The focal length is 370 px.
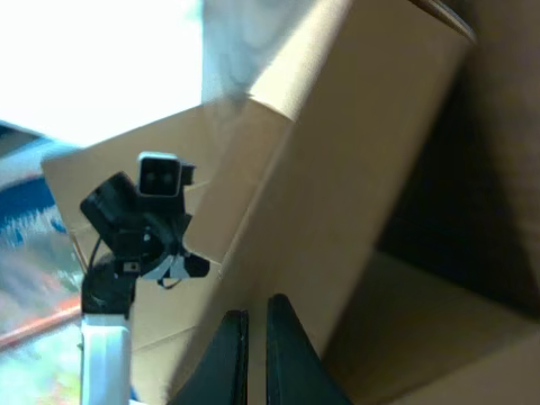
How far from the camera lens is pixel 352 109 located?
105 millimetres

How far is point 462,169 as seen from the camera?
0.434 feet

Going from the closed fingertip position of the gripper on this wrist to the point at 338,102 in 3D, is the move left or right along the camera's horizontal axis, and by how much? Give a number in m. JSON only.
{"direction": "right", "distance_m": 0.026}

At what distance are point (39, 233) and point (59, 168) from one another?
196mm

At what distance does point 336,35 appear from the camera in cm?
9.9

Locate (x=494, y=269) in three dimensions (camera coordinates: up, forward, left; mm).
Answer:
(-24, 137, -81)

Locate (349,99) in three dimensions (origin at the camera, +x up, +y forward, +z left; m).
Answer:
(0.029, 0.104, -0.022)

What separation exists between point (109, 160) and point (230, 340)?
104.6 centimetres

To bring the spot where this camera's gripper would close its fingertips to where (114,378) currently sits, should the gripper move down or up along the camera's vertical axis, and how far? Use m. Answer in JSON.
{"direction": "down", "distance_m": 0.185}

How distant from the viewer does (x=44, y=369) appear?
1.021m

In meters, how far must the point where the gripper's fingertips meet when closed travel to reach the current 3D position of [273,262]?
0.022

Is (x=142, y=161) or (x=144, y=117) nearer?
(x=142, y=161)

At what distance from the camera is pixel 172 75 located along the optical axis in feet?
2.316

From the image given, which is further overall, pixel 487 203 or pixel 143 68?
pixel 143 68

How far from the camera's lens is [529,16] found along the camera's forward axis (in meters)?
0.091

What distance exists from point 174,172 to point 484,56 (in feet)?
1.044

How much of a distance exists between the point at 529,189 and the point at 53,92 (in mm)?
631

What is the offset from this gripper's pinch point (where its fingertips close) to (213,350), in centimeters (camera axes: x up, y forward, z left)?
(0.7, -2.7, 0.4)

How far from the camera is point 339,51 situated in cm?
10.0

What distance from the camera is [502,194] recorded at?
0.120 metres

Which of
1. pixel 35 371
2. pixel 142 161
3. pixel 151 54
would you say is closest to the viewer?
pixel 142 161

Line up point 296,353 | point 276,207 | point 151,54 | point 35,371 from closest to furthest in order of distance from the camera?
point 296,353 → point 276,207 → point 151,54 → point 35,371

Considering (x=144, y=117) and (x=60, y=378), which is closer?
(x=144, y=117)

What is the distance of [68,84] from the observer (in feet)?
1.784

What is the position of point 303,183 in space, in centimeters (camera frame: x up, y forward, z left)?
(0.5, 10.6, -0.9)

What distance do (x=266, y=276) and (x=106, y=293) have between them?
382 mm
